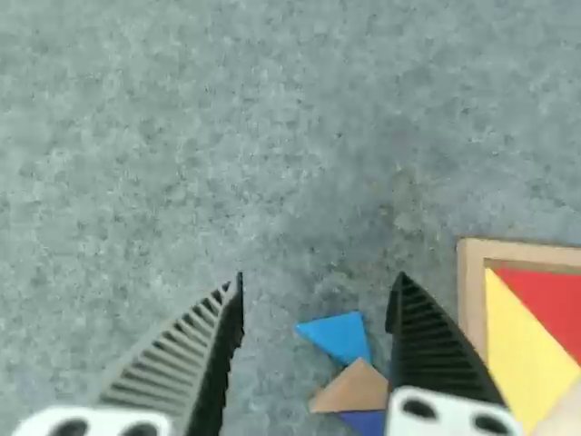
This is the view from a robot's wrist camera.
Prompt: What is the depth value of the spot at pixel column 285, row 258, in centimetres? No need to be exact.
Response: 21cm.

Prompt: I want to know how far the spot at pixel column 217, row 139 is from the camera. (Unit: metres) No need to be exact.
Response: 0.23m.

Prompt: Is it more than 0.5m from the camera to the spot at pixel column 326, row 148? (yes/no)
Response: No.

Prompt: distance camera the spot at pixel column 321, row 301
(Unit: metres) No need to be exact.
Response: 0.21m.

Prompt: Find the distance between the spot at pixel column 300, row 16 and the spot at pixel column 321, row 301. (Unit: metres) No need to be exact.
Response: 0.17m.

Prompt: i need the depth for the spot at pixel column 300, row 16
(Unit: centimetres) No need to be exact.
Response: 25cm.

